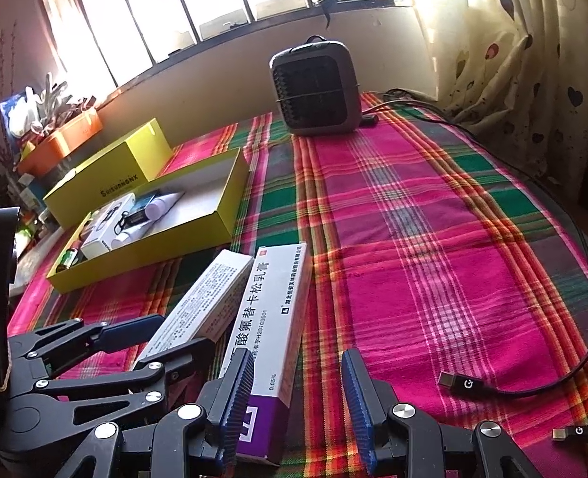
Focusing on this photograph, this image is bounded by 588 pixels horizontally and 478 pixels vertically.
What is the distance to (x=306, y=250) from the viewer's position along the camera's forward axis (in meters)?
0.19

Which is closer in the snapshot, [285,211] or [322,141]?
[285,211]

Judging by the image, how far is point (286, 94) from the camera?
1.215 ft

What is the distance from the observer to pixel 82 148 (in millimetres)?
633

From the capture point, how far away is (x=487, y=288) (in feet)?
0.49

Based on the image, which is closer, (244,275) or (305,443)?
(305,443)

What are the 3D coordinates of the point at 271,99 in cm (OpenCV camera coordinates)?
(-5.6, -34.1, 65.2)

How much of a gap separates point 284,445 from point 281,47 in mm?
712

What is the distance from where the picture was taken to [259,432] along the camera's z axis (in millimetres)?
107

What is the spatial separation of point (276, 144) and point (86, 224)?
308 millimetres

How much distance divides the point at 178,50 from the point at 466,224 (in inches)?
29.51

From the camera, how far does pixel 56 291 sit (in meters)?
0.32

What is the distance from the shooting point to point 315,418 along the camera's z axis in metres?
0.12

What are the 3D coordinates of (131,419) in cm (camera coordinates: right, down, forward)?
(-6.3, 6.6, 8.3)

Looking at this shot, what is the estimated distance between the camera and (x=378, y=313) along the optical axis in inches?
6.37

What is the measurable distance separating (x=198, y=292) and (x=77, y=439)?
12.9 centimetres

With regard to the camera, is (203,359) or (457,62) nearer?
(203,359)

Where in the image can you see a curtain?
[539, 73]
